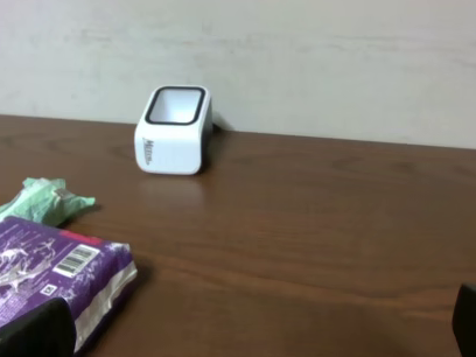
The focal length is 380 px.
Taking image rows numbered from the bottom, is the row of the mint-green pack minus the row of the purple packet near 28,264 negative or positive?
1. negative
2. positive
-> 2
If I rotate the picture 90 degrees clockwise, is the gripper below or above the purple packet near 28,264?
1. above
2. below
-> 2
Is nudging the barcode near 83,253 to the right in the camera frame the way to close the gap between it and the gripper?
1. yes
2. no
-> 1
